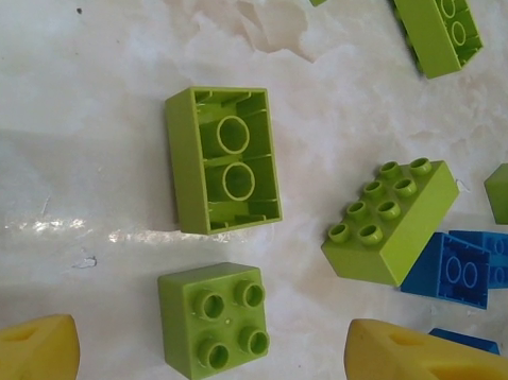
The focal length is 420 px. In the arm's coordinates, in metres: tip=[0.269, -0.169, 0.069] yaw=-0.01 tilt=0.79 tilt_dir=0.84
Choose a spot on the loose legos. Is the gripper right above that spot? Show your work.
Loose legos: pixel (215, 320)
Where the gripper would land: (119, 302)
Gap right in the image ≈ 0.022 m
Gap up in the image ≈ -0.004 m
Image right, in the arm's axes = (cos(yaw), sin(yaw)) = (cos(-0.01), sin(-0.01)) = (1.000, -0.010)
Image up, in the arm's axes = (-sin(yaw), cos(yaw)) = (0.010, 1.000)
Move = gap right · image right + gap up · image up = 0.022 · (1.000, -0.010) + (-0.004) · (0.010, 1.000) = (0.022, -0.004) m
Goal = tip + move = (0.269, -0.169) + (0.022, -0.004) = (0.291, -0.173) m
Distance to move = √(0.022² + (-0.004)²) = 0.022 m
Lined up (within 0.02 m)? 0.022 ≥ 0.02, so no
